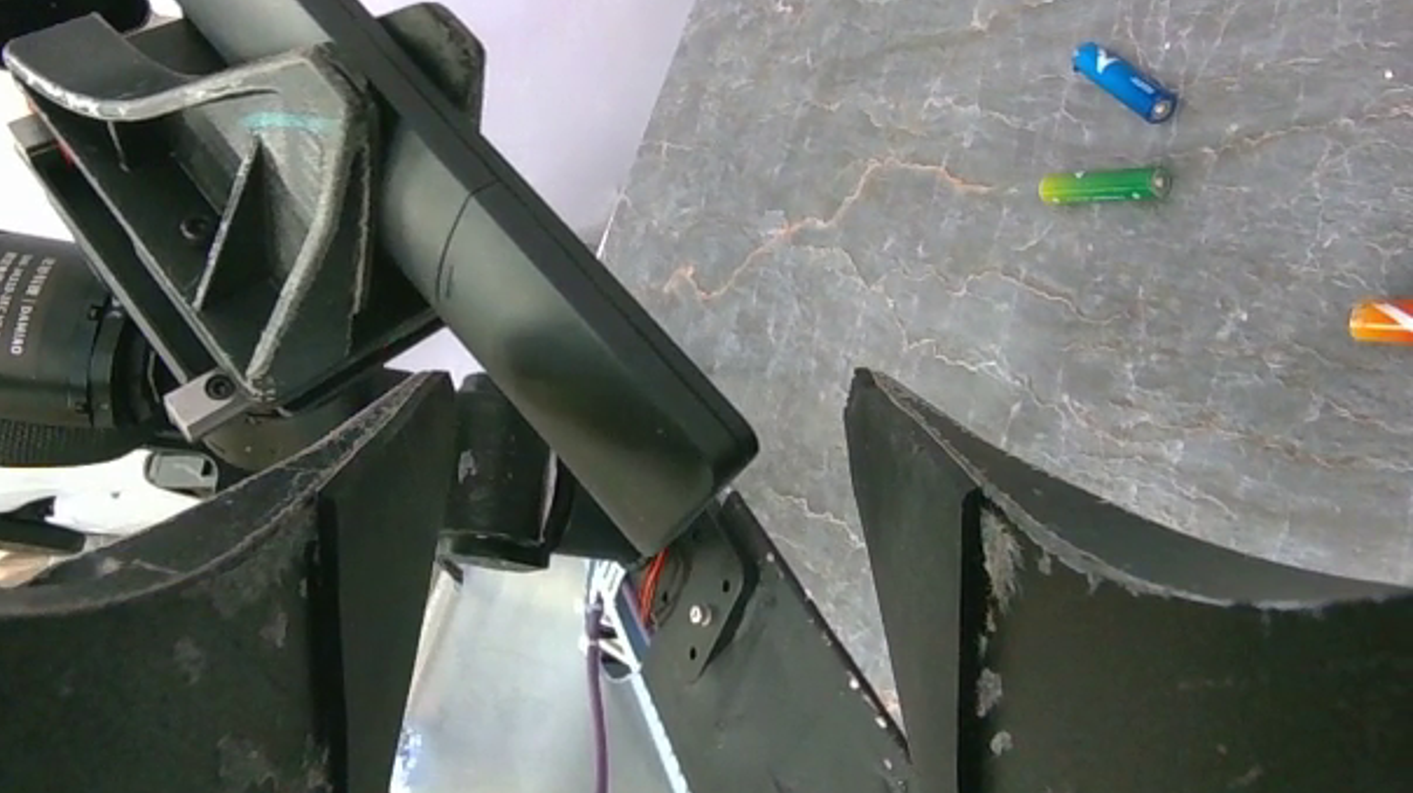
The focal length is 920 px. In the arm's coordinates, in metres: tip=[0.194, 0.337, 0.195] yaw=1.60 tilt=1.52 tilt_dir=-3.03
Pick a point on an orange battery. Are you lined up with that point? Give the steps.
Orange battery: at (1379, 321)
Spot straight below the gripper: (646, 394)
Gap right in the picture ≈ 0.043 m
Gap up in the picture ≈ 0.042 m
Picture right, in the arm's axes = (cos(yaw), sin(yaw)) = (cos(1.60), sin(1.60)) = (-0.029, 1.000)
Picture up, in the arm's axes = (-sin(yaw), cos(yaw)) = (-1.000, -0.029)
Move = gap right · picture right + gap up · picture up = 0.043 · (-0.029, 1.000) + 0.042 · (-1.000, -0.029) = (-0.043, 0.042) m
Goal = tip + move = (0.194, 0.337) + (-0.043, 0.042) = (0.151, 0.379) m
Length of the move = √((-0.043)² + 0.042²) = 0.060 m
Lined up (within 0.02 m)? 0.060 ≥ 0.02, so no
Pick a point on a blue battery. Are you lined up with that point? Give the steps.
Blue battery: at (1098, 64)
Spot straight below the gripper: (646, 394)
Gap right in the picture ≈ 0.008 m
Gap up in the picture ≈ 0.160 m
Picture right, in the arm's axes = (cos(yaw), sin(yaw)) = (cos(1.60), sin(1.60)) = (-0.029, 1.000)
Picture up, in the arm's axes = (-sin(yaw), cos(yaw)) = (-1.000, -0.029)
Move = gap right · picture right + gap up · picture up = 0.008 · (-0.029, 1.000) + 0.160 · (-1.000, -0.029) = (-0.160, 0.003) m
Goal = tip + move = (0.194, 0.337) + (-0.160, 0.003) = (0.034, 0.340) m
Length of the move = √((-0.160)² + 0.003²) = 0.160 m
Lined up (within 0.02 m)? 0.160 ≥ 0.02, so no
